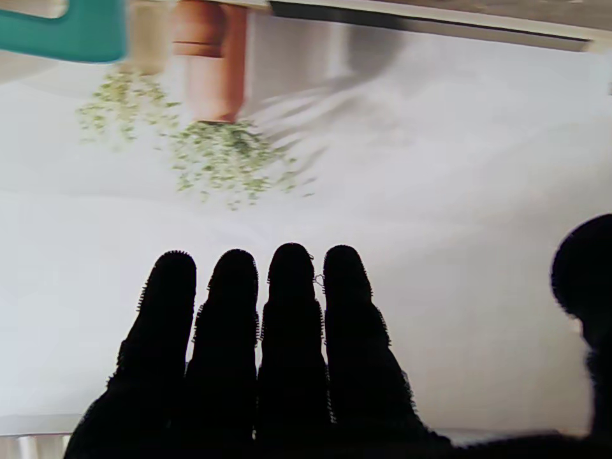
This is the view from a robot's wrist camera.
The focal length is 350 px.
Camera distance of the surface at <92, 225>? about 501 mm
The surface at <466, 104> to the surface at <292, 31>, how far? about 290 mm
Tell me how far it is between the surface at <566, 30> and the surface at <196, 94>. about 521 mm
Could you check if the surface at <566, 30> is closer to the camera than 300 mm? no
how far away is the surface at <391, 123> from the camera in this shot about 544 mm
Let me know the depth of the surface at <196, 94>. about 487 mm
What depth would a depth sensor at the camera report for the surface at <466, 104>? about 555 mm
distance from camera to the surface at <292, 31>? about 498 mm
